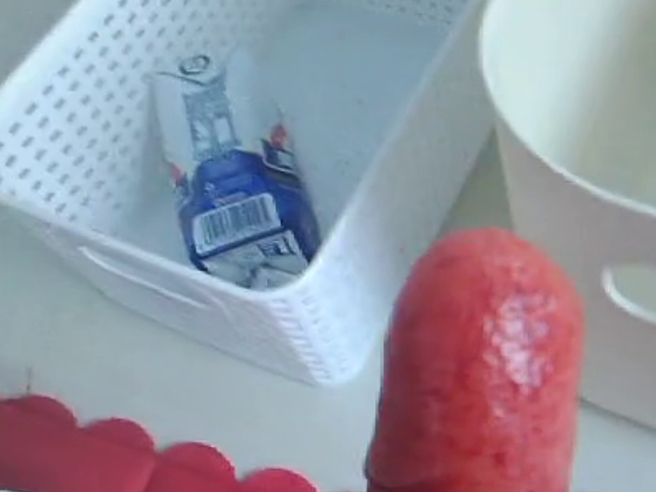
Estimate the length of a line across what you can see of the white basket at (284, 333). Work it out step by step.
Physical span ≈ 16.1 cm
Edges: (71, 8), (452, 205)
Apparent span = √((452 - 71)² + (205 - 8)²) = 429 px
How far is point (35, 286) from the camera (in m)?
0.37
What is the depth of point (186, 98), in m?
0.34
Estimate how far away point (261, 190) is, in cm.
31.2
